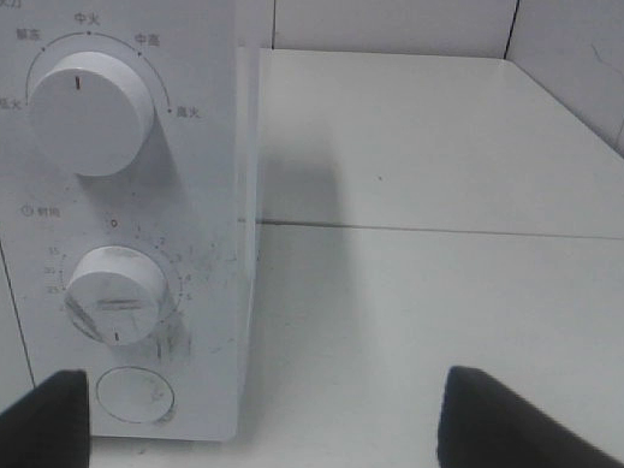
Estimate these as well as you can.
* **the button sideways correction (centimeters):** 5.8 to the left
* **approach-axis distance from the gripper tips to the button (centimeters):** 13.5
